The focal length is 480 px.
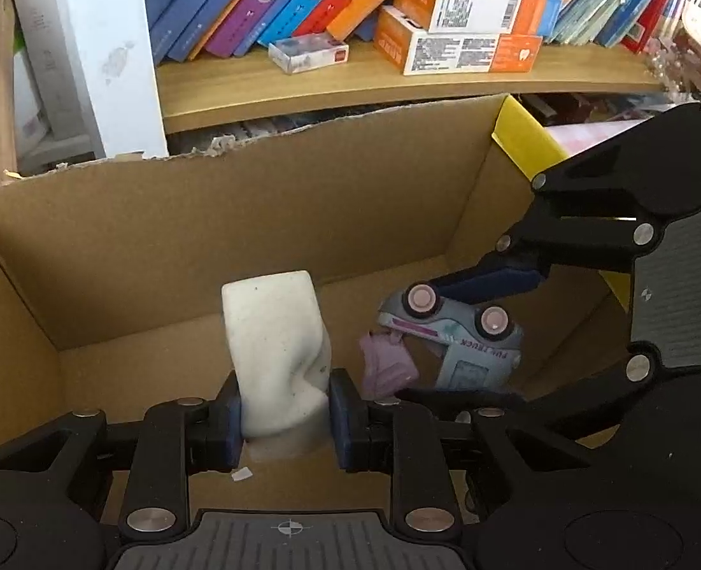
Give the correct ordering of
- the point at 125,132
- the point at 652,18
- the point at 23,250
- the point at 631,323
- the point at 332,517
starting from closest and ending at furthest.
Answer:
the point at 332,517 → the point at 631,323 → the point at 23,250 → the point at 125,132 → the point at 652,18

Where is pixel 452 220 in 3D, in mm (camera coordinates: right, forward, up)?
(59, 267, 37)

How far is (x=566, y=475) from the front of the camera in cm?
7.0

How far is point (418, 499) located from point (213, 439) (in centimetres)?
4.8

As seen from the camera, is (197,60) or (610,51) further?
(610,51)

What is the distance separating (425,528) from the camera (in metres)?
0.061

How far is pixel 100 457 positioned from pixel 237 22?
32.8 centimetres

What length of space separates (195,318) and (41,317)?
0.270 feet

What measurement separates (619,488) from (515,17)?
38.9cm

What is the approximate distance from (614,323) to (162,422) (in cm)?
17.4

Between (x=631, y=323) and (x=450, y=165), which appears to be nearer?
(x=631, y=323)

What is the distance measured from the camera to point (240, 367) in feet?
0.420

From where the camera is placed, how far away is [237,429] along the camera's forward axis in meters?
0.110

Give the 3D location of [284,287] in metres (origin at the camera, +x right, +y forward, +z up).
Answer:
(-0.020, 0.144, -0.001)

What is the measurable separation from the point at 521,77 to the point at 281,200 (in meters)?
0.313

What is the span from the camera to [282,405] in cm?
12.4

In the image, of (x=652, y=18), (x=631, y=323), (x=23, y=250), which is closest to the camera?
(x=631, y=323)

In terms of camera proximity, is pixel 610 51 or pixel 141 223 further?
pixel 610 51

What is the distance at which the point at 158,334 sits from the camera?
0.773ft

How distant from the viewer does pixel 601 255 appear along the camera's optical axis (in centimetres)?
13.5

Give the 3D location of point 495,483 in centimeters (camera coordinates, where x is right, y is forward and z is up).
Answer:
(2.7, 7.7, -3.5)

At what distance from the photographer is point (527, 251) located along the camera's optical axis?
16.4 centimetres

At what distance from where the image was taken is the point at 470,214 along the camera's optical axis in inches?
10.18
